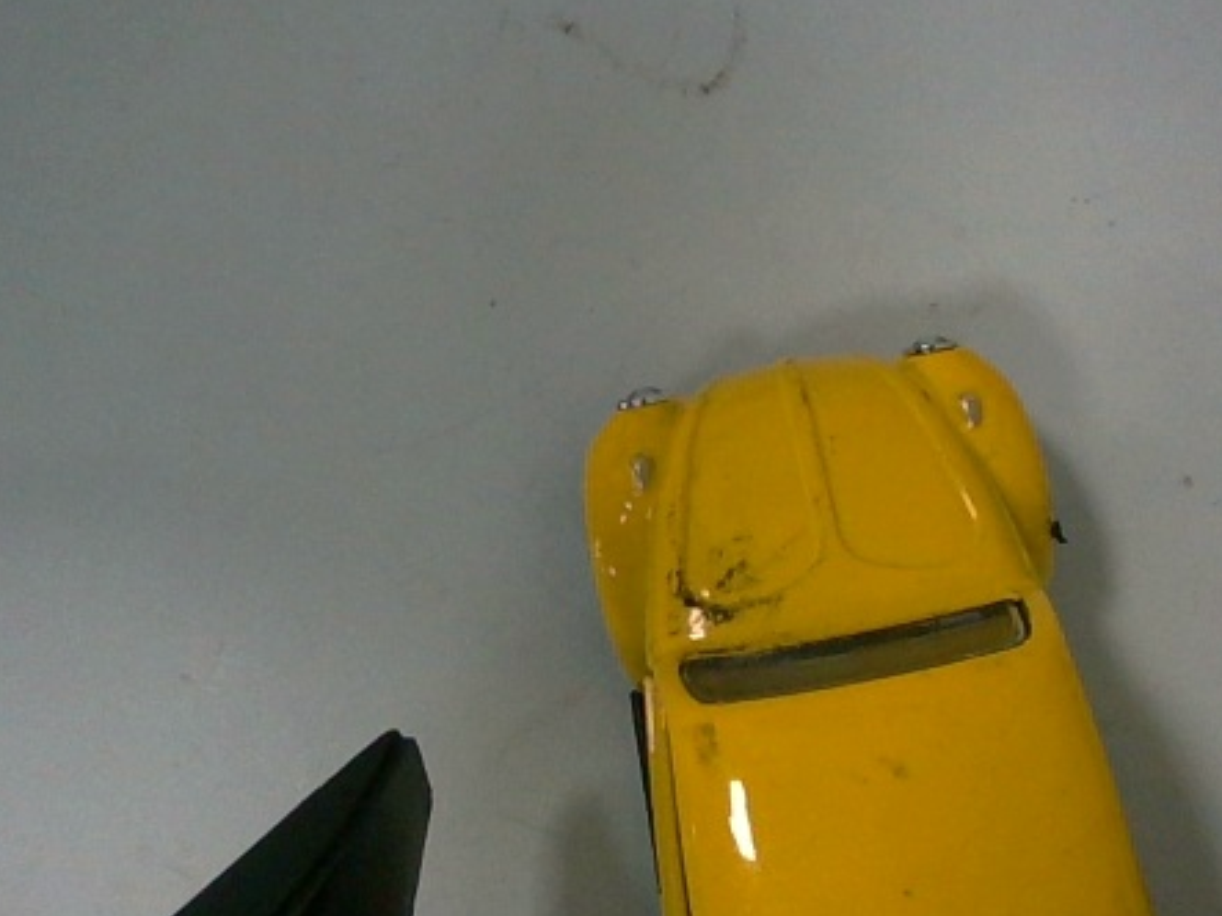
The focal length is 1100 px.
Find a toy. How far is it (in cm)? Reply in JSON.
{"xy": [884, 754], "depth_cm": 9.2}
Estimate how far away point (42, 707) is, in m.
0.12
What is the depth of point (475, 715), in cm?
12.5
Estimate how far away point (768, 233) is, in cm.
14.9
